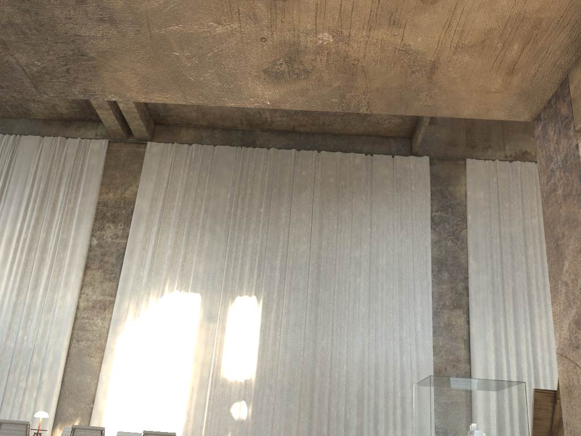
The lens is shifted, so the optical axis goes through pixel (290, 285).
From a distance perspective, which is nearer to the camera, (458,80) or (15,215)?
(458,80)

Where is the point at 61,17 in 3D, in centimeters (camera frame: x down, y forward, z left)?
(-201, 375, 172)

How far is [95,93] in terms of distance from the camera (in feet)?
14.9

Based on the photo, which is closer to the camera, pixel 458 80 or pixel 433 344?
pixel 458 80

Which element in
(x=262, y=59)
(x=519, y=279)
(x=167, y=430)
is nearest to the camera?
(x=262, y=59)

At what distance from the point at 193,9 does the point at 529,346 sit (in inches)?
427

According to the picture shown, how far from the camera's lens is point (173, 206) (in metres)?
13.1

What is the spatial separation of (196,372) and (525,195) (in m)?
9.46

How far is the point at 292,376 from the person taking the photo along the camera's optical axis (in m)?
11.6

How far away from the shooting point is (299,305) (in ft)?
39.7

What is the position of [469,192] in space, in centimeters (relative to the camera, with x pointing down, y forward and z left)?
(-242, 1302, -467)

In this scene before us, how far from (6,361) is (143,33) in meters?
10.4

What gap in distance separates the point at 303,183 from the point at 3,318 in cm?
819

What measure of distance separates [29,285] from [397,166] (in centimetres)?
995

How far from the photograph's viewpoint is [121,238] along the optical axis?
42.5 ft

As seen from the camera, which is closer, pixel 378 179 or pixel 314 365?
pixel 314 365

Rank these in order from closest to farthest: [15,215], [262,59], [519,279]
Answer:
[262,59] < [519,279] < [15,215]

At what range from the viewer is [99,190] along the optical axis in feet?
43.7

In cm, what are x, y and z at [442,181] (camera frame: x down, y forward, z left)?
(-276, 1332, -405)

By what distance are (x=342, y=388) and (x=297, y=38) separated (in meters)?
8.86

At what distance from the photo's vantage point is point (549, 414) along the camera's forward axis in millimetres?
4112

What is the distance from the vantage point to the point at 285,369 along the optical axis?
38.1 feet

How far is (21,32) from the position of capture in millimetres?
3915
